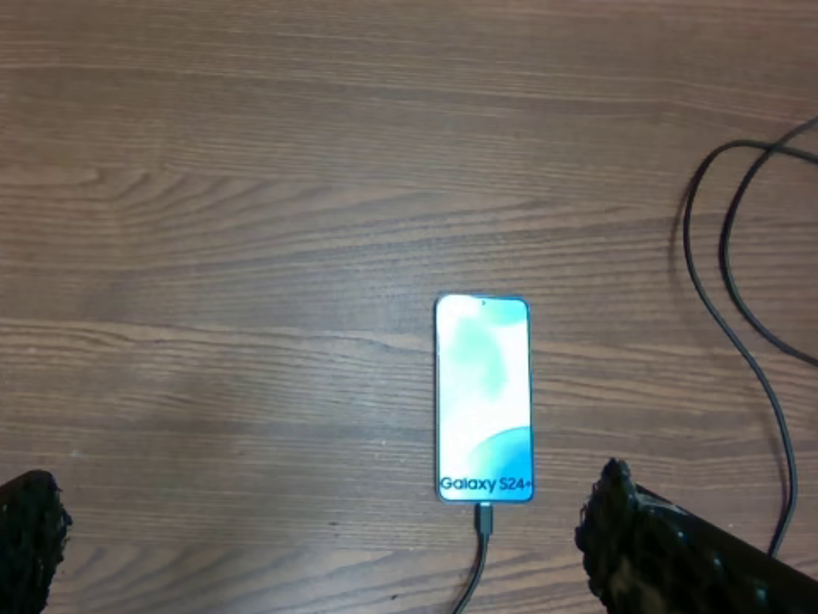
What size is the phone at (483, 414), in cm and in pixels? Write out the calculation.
True size: about 15.8 cm
Opposite edges: (482, 295), (485, 499)
Size in pixels = sqrt((485 - 482)^2 + (499 - 295)^2) = 204 px
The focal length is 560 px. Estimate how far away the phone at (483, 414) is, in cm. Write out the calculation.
Distance = focal length * true size / size in pixels = 560 * 15.8 / 204 = 43.4 cm
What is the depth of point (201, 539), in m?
0.40
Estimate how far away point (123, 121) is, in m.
0.45
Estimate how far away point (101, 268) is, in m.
0.43
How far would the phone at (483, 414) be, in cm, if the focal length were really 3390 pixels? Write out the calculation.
Distance = focal length * true size / size in pixels = 3390 * 15.8 / 204 = 262.6 cm
